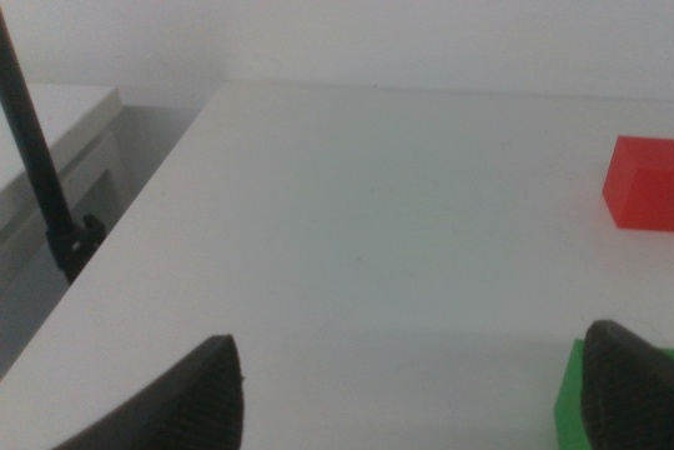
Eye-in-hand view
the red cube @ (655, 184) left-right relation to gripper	Right.
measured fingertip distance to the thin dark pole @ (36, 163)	42.1 cm.
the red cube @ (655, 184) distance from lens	39.8 cm.
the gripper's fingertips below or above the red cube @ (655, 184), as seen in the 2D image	Below.
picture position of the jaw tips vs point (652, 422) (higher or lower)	Higher.
